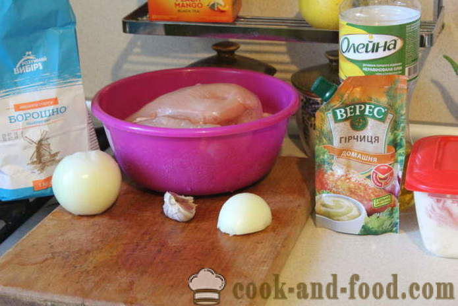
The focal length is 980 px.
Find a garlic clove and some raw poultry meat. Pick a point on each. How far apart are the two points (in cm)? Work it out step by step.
Garlic clove: at (178, 207), depth: about 113.2 cm
Raw poultry meat: at (201, 107), depth: about 118.3 cm
Gap across the image: about 12.0 cm
Depth gap = 118.3 - 113.2 = 5.1 cm
Straight-line distance = sqrt(gap across the image^2 + depth gap^2) = sqrt(12.0^2 + 5.1^2) = 13.0 cm
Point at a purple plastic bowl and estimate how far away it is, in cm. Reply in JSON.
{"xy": [195, 145], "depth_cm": 112.7}
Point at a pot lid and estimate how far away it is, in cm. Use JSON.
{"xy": [233, 59], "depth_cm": 132.9}
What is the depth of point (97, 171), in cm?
113.5
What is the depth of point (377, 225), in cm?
112.0
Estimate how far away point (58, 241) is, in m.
1.114
